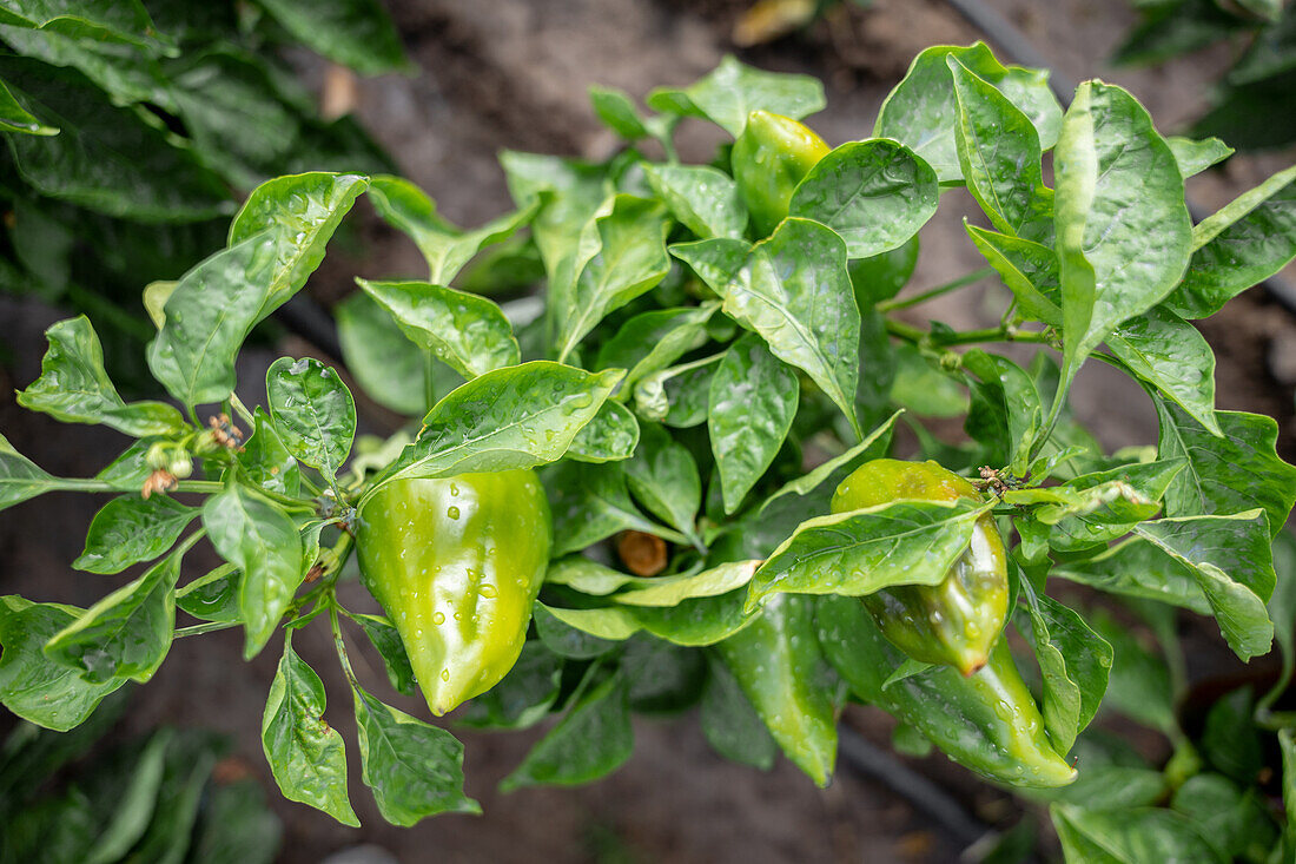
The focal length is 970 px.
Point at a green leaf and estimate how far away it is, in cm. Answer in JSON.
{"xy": [1113, 217], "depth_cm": 32.7}
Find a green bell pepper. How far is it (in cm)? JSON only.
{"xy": [457, 575], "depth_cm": 35.5}
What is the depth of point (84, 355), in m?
0.32
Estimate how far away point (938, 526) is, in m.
0.32
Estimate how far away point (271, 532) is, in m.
0.31
